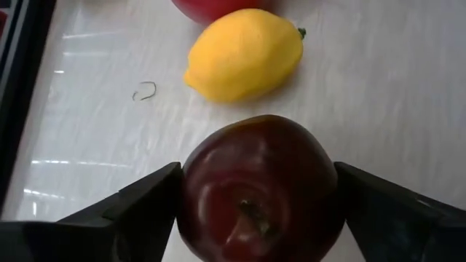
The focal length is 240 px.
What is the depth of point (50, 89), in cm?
20.0
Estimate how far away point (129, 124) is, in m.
0.179
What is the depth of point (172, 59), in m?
0.181
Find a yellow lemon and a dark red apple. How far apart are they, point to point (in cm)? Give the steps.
Yellow lemon: pixel (244, 54), depth ≈ 12.0 cm
Dark red apple: pixel (259, 190), depth ≈ 7.7 cm
Offset in the image plane ≈ 5.9 cm
Depth offset = 12.0 - 7.7 = 4.3 cm
Distance = sqrt(offset in the image plane^2 + depth offset^2) = sqrt(5.9^2 + 4.3^2) = 7.3 cm
